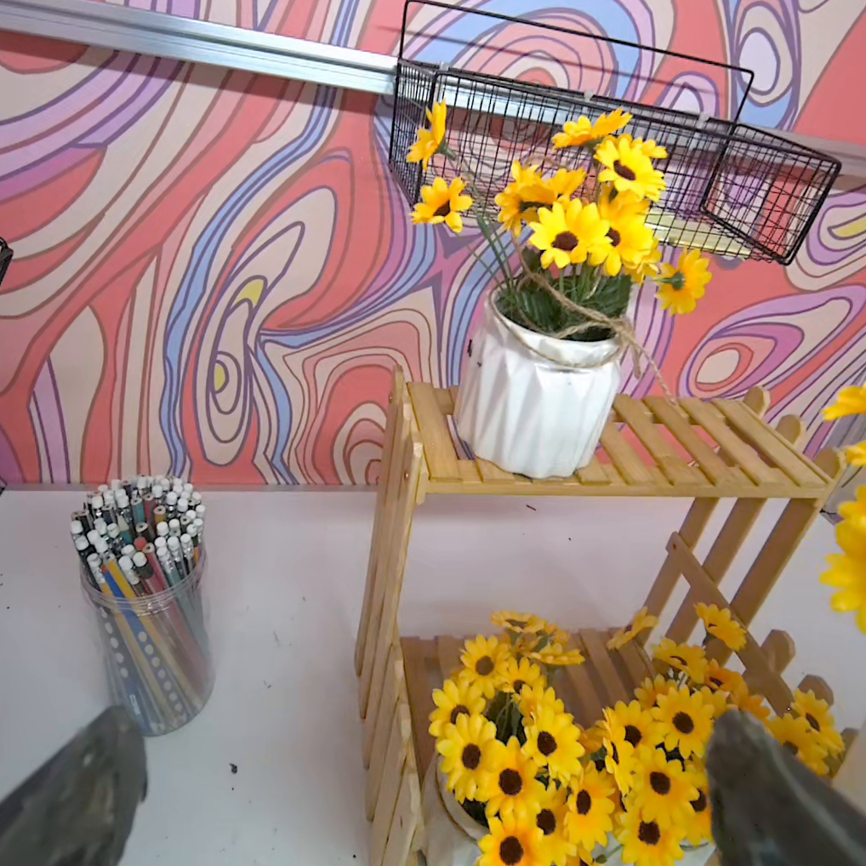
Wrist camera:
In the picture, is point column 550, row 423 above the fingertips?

Yes

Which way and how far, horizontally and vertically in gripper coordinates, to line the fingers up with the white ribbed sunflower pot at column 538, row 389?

Right: 0.067 metres; down: 0.037 metres

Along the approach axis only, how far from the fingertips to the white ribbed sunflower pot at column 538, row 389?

0.217 metres

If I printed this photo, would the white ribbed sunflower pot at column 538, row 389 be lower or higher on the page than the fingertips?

Higher

